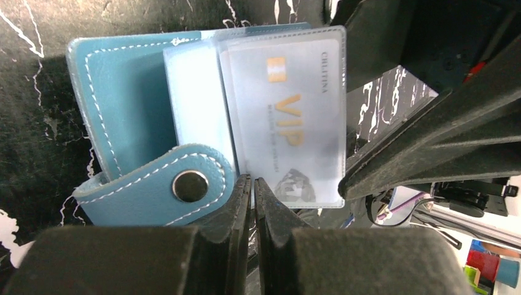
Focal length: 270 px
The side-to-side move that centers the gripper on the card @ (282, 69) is 15 millimetres to the right.
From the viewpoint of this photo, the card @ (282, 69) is 123 millimetres away.
